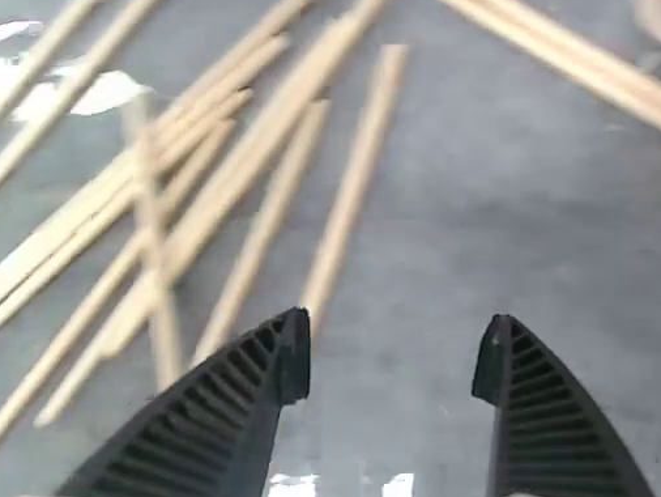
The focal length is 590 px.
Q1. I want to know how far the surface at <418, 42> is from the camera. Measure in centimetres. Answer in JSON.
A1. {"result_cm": 20.8}

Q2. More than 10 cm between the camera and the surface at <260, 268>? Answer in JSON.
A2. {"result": true}

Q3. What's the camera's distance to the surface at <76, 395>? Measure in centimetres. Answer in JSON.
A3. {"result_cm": 23.6}

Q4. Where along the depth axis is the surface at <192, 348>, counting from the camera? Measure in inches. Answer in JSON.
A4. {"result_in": 8.8}

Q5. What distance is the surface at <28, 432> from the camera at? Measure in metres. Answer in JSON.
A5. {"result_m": 0.241}

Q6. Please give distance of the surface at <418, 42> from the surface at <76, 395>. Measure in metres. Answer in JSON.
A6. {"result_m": 0.187}

